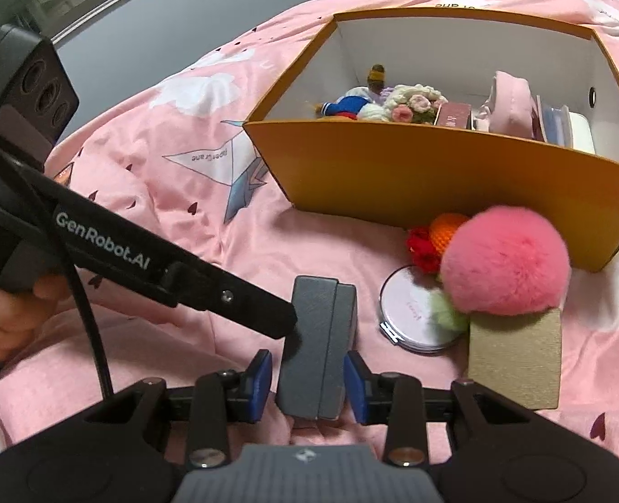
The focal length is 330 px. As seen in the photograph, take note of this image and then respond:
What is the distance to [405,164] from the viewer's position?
0.223 metres

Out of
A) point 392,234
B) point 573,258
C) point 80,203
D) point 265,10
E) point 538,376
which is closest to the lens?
point 80,203

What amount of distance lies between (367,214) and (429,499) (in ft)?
0.885

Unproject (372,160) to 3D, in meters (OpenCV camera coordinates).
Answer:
(0.044, -0.065, 0.234)

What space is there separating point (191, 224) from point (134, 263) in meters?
0.249

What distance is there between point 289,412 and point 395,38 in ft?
1.279

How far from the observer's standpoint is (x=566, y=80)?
25.8 centimetres

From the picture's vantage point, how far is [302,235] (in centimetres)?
30.8

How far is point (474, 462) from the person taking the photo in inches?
1.87

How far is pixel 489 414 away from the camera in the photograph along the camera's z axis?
7.2 centimetres

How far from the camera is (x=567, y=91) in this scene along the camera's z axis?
26.7 centimetres

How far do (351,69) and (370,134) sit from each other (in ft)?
0.782

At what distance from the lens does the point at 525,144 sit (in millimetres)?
159

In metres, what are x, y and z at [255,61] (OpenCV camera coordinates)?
(-0.072, -0.257, 0.404)

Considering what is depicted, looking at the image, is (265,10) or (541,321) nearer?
(541,321)

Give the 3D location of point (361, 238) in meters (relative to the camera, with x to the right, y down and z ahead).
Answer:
(0.044, -0.012, 0.291)

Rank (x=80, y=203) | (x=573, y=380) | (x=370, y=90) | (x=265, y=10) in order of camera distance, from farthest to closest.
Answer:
1. (x=265, y=10)
2. (x=370, y=90)
3. (x=573, y=380)
4. (x=80, y=203)

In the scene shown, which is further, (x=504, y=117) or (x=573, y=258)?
(x=573, y=258)

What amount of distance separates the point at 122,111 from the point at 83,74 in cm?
109.1

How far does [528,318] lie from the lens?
0.165 m

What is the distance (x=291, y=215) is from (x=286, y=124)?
10.9 cm

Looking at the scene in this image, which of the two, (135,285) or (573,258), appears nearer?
(135,285)

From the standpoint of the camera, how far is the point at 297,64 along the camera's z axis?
0.296 metres
